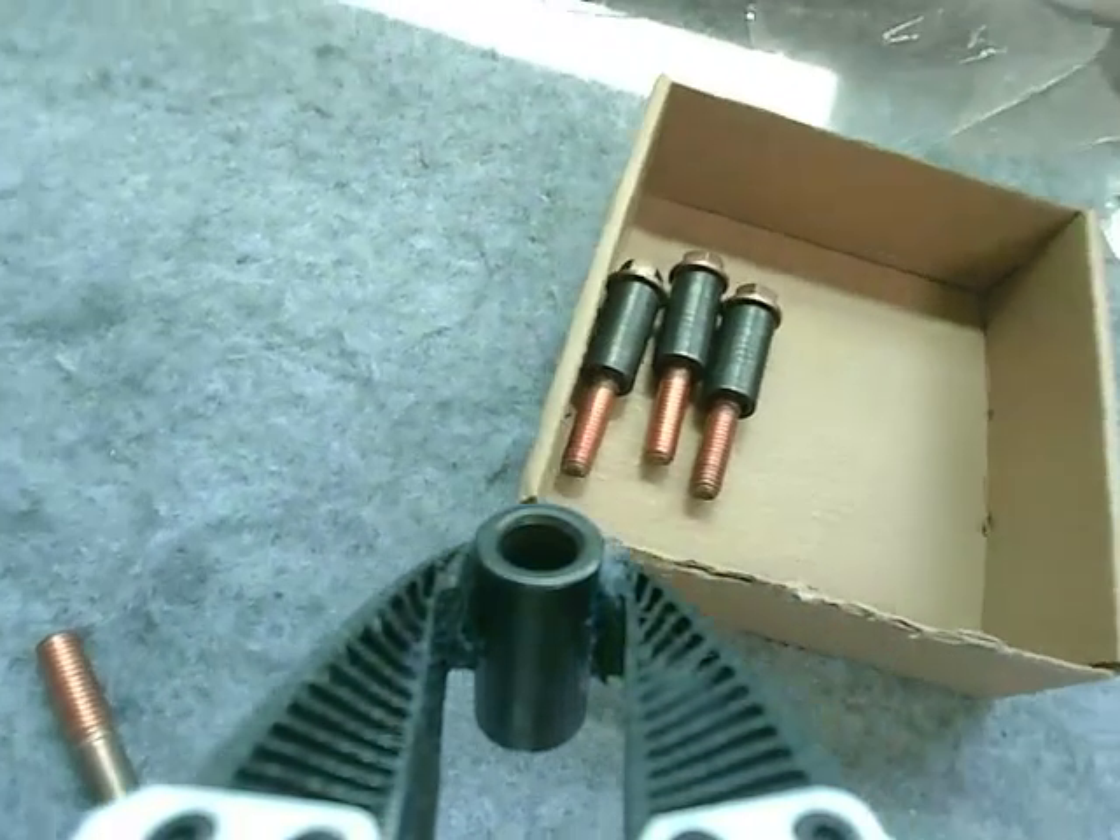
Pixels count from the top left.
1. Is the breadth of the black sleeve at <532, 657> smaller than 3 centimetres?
yes
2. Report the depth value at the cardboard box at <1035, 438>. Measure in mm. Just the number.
243
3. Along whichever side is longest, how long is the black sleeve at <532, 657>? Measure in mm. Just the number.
39
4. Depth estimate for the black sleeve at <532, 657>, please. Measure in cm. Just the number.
11.4
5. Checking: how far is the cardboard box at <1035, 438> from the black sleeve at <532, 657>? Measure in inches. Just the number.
7.8
